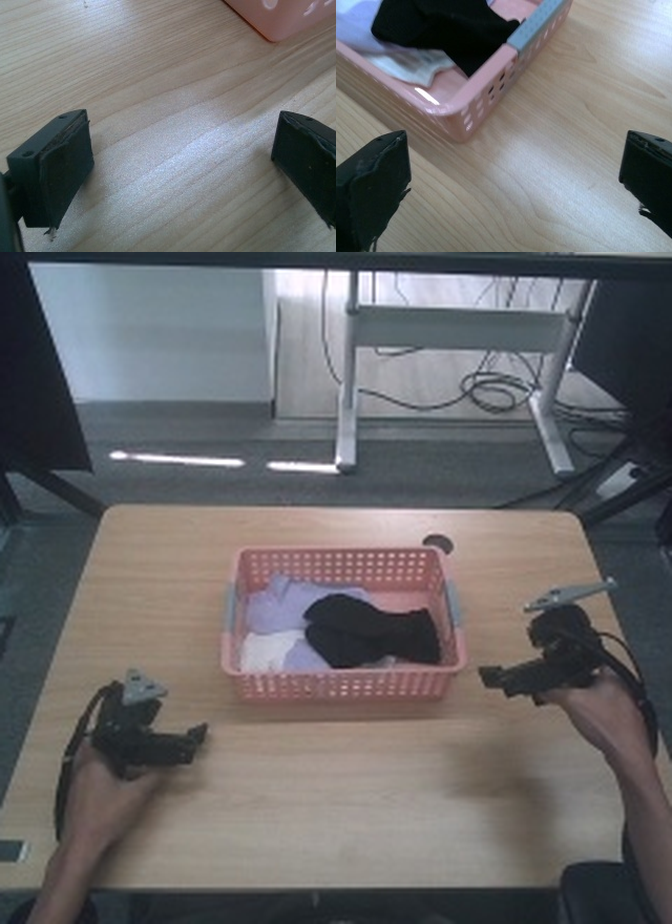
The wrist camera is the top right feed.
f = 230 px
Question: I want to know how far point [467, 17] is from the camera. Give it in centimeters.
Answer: approx. 25.0 centimeters

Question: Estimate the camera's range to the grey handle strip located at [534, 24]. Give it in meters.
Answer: approx. 0.150 meters

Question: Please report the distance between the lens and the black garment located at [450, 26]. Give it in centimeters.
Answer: approx. 21.0 centimeters

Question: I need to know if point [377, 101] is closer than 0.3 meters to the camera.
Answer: yes

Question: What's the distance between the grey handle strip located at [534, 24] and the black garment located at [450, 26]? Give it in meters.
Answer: approx. 0.096 meters

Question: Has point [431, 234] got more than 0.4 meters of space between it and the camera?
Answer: no

